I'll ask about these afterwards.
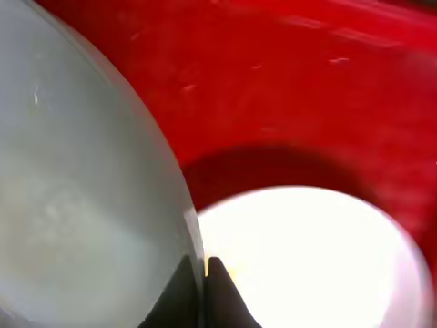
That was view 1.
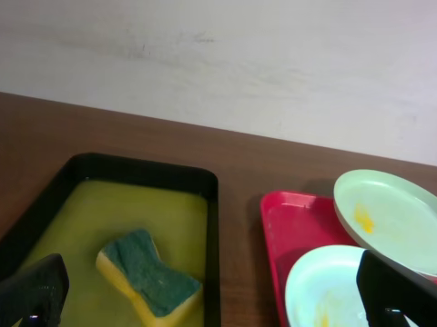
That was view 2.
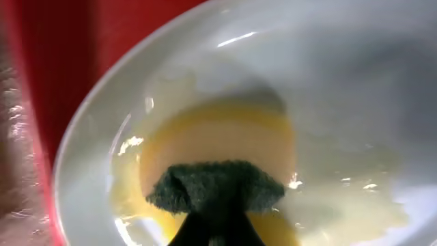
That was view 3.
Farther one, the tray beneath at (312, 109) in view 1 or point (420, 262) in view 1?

point (420, 262) in view 1

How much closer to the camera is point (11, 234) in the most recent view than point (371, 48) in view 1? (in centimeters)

4.9

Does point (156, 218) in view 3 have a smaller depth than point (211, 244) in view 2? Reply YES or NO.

YES

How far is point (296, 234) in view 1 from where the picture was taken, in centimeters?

18.9

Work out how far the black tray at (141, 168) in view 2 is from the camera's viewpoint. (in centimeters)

39.0

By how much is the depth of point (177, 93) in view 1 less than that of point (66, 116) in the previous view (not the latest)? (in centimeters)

39.6

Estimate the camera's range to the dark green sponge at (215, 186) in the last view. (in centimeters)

9.2

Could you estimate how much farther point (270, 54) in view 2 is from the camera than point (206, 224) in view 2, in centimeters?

19.9

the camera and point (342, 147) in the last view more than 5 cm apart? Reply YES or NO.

YES

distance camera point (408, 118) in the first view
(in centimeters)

18.1

